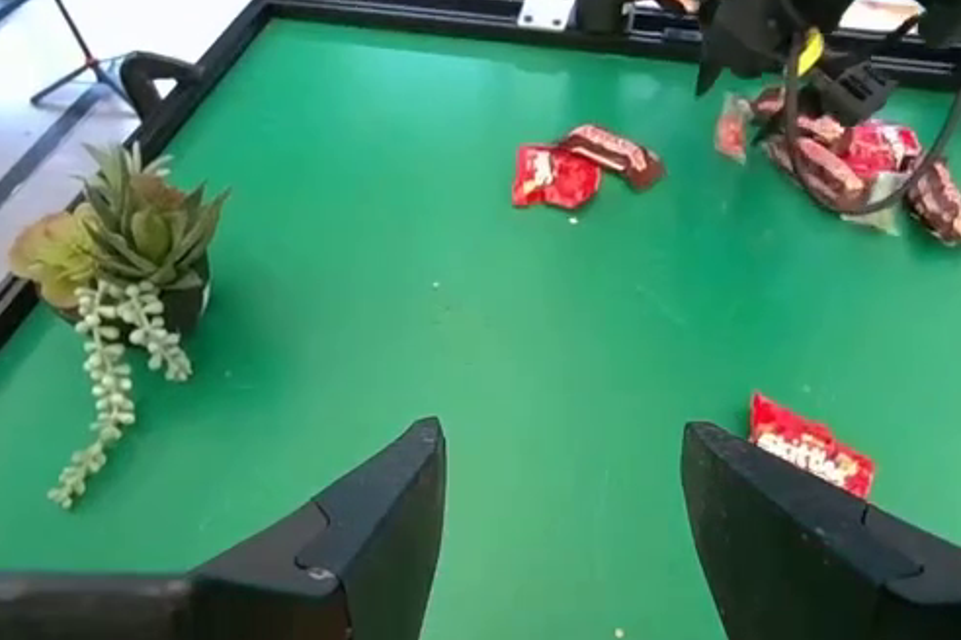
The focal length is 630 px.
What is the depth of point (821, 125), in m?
0.531
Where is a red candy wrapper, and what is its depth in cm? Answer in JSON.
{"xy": [790, 436], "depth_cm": 37.0}
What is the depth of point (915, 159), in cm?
51.1
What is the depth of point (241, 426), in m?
0.395
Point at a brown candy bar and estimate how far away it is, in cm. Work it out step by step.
Position in the image: (590, 141)
Edge pixels: (571, 131), (659, 178)
Size in the image = sqrt((659 - 571)**2 + (178 - 131)**2) = 100 px
Real size ~ 8.3 cm
Distance from the camera = focal length * real size / size in the image = 630 * 8.3 / 100 = 52.3 cm
